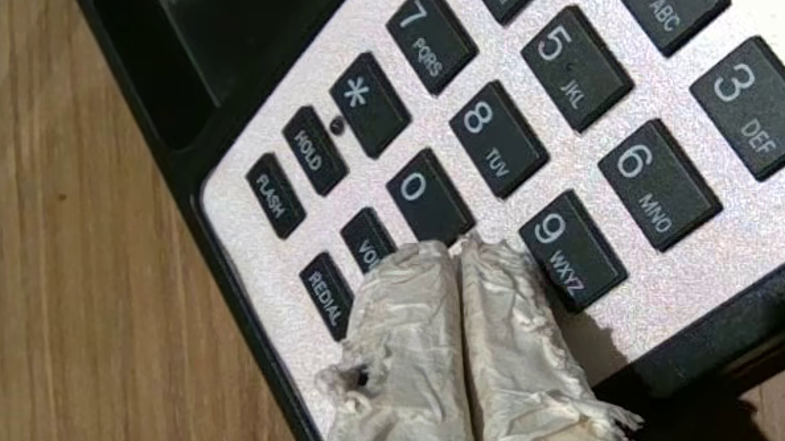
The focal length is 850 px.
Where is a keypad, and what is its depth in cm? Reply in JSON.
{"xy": [576, 81], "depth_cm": 12.1}
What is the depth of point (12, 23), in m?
0.256
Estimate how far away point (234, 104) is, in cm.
16.6
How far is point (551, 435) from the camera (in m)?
0.091
